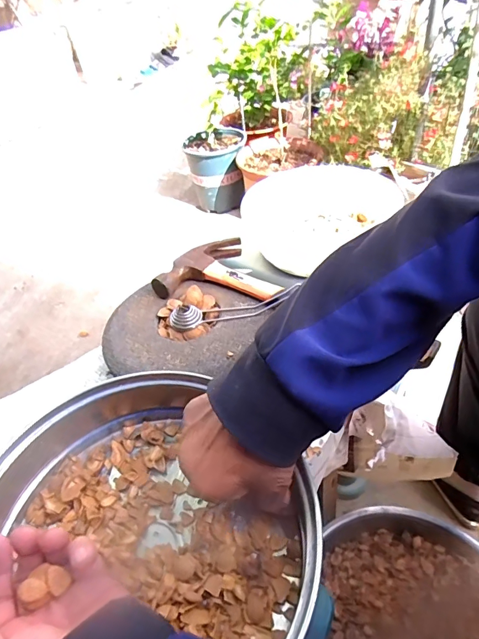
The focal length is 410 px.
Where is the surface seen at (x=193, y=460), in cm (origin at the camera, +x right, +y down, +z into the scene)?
(-3.4, 10.3, 30.0)

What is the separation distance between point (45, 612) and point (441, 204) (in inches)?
13.65

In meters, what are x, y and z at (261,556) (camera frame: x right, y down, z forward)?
(0.018, 0.192, 0.329)

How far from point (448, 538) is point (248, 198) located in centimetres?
124.0

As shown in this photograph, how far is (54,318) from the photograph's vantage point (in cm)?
126.9

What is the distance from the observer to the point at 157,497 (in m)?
0.371

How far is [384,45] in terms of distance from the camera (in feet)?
6.353

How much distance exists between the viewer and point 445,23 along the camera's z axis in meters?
1.892

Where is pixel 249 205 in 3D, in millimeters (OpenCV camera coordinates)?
(39, -434, 1578)

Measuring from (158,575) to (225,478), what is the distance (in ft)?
0.373

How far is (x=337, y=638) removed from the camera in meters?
0.570

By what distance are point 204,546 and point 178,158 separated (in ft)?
6.264

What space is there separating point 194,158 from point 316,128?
44.8cm

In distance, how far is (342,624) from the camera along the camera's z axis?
579mm

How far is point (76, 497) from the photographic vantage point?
1.220ft

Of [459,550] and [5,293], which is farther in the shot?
[5,293]

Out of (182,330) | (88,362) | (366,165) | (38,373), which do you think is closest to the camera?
(182,330)

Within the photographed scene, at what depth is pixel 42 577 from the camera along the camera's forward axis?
258 mm

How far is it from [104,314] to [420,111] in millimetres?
1069

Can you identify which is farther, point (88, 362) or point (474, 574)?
point (474, 574)

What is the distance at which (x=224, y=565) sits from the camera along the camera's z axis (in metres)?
0.321

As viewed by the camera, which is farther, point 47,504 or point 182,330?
point 182,330

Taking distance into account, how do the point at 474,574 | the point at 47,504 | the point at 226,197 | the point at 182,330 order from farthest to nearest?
the point at 226,197 → the point at 474,574 → the point at 182,330 → the point at 47,504
